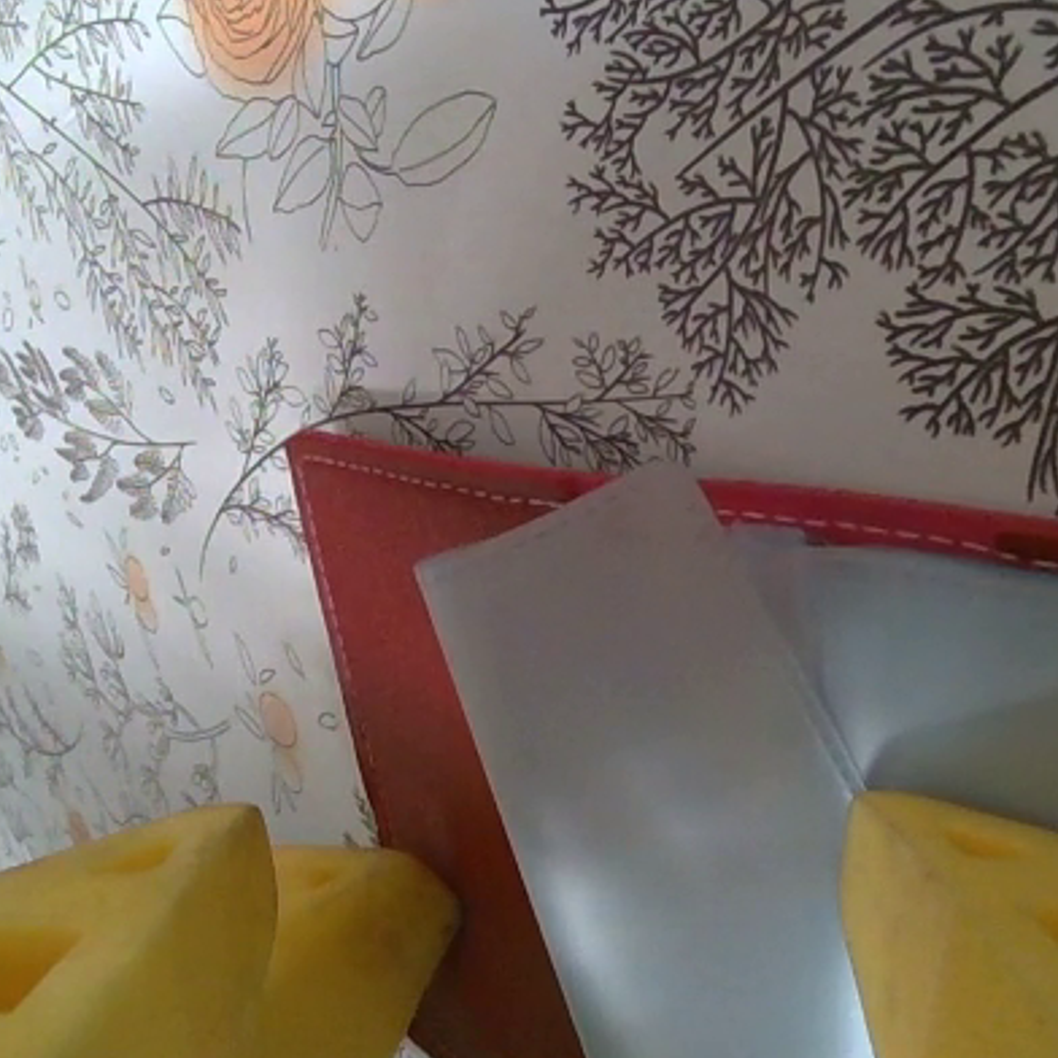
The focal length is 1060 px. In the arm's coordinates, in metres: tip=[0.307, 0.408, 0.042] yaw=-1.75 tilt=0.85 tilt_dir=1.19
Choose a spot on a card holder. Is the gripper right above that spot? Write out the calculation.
Card holder: pixel (365, 611)
Going straight down, the gripper lands at: (712, 755)
Offset right in the image ≈ -0.065 m
Offset up in the image ≈ -0.007 m, ignoring height (the point only appears above the landing spot because of the viewpoint)
Image right, in the arm's axes = (cos(yaw), sin(yaw)) = (cos(-1.75), sin(-1.75)) = (-0.178, -0.984)
Image up, in the arm's axes = (-sin(yaw), cos(yaw)) = (0.984, -0.178)
Move = offset right * image right + offset up * image up = -0.065 * (-0.178, -0.984) + (-0.007) * (0.984, -0.178) = (0.005, 0.065) m
Goal = tip + move = (0.307, 0.408) + (0.005, 0.065) = (0.312, 0.473) m
Distance to move = sqrt(0.005^2 + 0.065^2) = 0.065 m
Lined up (within 0.02 m)? 0.065 >= 0.02, so no
